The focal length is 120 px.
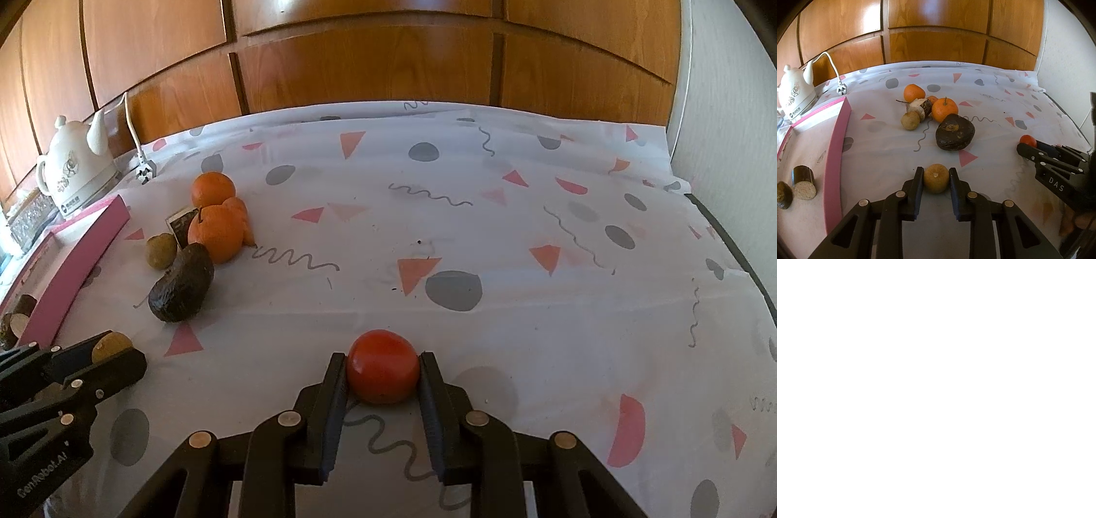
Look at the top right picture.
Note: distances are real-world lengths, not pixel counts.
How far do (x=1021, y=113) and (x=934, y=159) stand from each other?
0.233 metres

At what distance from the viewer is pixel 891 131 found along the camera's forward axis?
161 mm

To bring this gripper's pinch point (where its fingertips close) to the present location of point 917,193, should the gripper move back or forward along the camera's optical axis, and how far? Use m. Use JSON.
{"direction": "back", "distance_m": 0.050}

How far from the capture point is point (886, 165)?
0.408 ft

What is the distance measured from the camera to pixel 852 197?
9.3 centimetres

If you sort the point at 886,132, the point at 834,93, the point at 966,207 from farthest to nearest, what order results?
1. the point at 834,93
2. the point at 886,132
3. the point at 966,207

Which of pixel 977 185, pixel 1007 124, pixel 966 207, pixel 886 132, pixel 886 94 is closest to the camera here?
pixel 966 207

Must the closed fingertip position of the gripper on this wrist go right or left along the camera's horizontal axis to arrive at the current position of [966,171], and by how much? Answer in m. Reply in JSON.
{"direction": "right", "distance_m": 0.035}

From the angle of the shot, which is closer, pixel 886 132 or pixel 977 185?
pixel 977 185

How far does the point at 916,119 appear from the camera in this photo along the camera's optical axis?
16.0 cm

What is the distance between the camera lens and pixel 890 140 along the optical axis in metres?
0.150

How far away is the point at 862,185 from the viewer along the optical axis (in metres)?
0.104

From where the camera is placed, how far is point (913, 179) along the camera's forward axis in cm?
9.3

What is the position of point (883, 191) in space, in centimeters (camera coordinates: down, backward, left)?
(5.1, -10.4, 5.1)

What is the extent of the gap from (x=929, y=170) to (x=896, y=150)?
0.056 m

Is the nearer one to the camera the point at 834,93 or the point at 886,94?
the point at 886,94

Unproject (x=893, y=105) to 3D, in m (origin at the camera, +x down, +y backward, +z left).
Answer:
(-0.062, -0.209, 0.076)

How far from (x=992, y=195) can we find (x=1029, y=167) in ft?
0.255

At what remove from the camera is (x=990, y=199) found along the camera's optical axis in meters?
0.103

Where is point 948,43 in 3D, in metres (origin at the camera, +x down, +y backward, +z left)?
(-0.337, -0.334, -0.046)

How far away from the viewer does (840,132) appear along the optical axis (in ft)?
0.430

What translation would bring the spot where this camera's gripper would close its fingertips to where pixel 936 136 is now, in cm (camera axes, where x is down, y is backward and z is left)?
(-3.7, -1.4, -0.2)

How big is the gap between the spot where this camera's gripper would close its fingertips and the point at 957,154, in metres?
0.032

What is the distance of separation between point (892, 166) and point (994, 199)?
113 mm

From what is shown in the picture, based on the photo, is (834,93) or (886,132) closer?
(886,132)

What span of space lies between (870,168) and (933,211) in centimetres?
8.2

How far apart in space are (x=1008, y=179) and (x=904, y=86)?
0.268 metres
